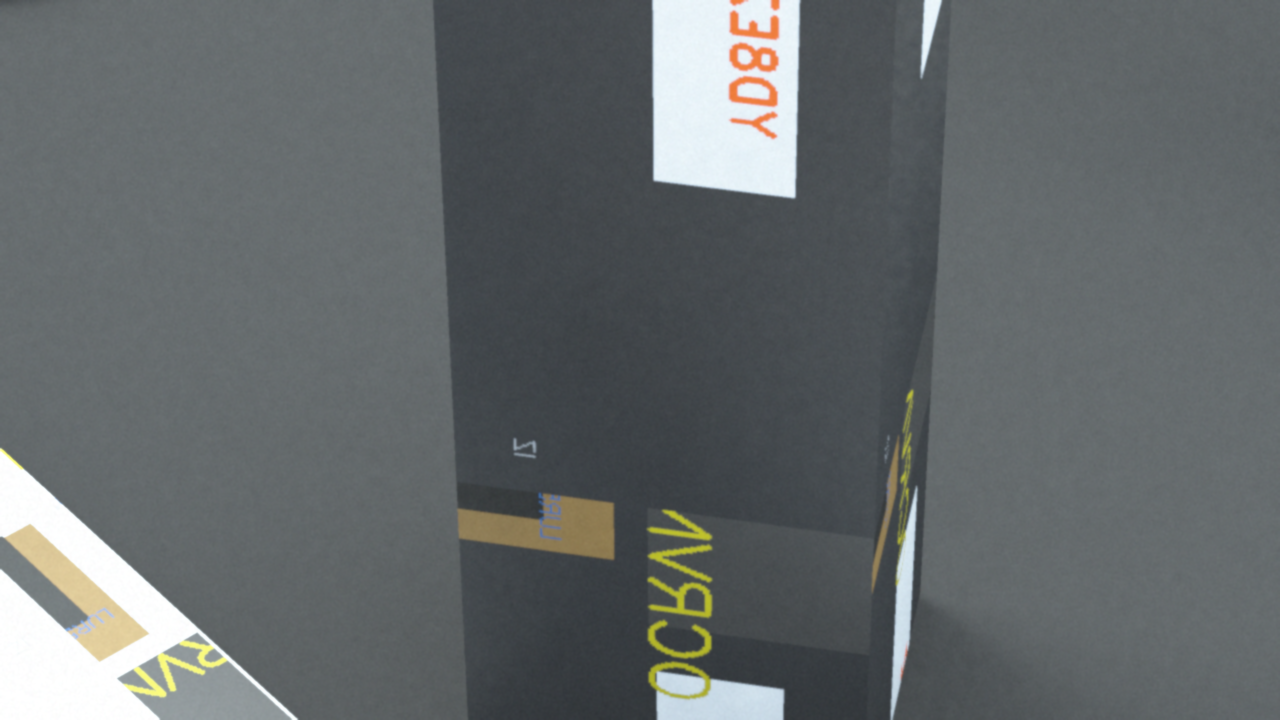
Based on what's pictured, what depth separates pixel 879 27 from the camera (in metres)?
0.574

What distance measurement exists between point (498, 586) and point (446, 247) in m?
0.069

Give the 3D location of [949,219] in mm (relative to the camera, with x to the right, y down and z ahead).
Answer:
(60, -27, 811)

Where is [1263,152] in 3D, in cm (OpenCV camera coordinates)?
(12.3, -4.1, 82.6)

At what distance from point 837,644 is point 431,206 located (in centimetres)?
19.2

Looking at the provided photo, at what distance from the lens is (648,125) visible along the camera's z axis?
0.593 metres

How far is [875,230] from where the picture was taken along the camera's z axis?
0.597 meters

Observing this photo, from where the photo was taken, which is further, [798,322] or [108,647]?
[108,647]

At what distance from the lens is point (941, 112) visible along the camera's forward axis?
25.81 inches

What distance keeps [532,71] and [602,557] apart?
0.094 metres

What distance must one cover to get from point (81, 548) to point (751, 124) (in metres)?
0.190

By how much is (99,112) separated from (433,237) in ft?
0.261

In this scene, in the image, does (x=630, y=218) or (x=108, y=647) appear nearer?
(x=630, y=218)

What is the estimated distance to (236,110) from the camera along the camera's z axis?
839mm

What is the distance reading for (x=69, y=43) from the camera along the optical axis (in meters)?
0.856

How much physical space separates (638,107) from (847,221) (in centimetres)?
3.4

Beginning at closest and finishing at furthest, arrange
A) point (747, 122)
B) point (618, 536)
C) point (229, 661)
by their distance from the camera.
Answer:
1. point (747, 122)
2. point (618, 536)
3. point (229, 661)

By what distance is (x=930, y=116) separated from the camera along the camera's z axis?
0.639 metres

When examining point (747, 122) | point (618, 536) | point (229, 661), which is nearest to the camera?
point (747, 122)

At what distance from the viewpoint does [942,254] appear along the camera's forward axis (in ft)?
2.635

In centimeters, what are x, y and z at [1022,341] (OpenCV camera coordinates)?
(7.2, -0.3, 78.4)

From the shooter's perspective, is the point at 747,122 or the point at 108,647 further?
the point at 108,647

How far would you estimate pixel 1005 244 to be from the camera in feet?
2.642
